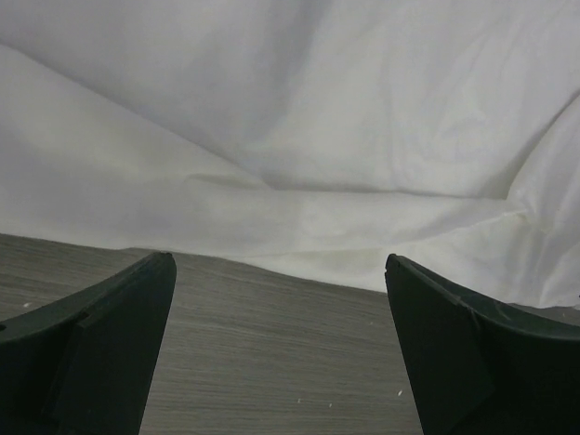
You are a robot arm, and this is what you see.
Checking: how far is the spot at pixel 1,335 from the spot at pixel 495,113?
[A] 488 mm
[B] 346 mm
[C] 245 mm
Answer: B
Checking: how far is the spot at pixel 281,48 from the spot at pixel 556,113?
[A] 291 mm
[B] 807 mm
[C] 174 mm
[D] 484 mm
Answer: A
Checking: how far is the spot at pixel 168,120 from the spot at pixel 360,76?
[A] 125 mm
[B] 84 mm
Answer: A
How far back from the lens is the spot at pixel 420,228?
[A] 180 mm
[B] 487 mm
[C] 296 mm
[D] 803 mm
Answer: C
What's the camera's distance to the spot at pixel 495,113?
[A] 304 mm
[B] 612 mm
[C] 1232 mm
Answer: A
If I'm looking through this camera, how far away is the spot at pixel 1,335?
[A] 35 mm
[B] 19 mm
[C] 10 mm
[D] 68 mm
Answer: D
